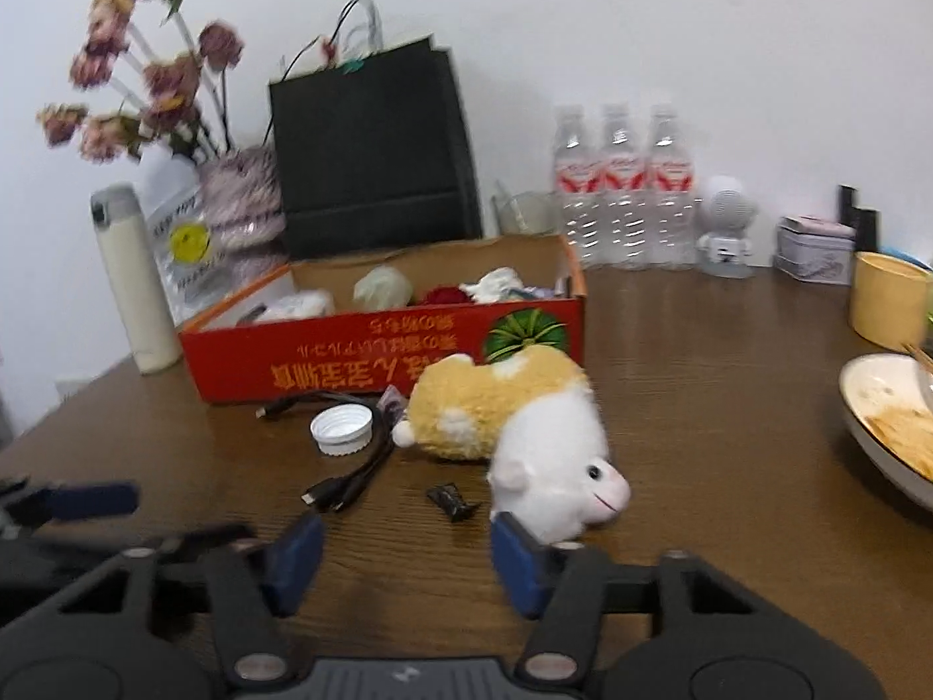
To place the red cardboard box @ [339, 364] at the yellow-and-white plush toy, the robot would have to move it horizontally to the right in the image.
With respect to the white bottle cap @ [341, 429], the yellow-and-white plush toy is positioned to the right in the frame.
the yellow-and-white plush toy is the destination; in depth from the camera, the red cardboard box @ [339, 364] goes closer
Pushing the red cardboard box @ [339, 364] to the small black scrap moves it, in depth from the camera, closer
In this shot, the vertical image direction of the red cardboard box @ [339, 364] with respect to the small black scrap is up.
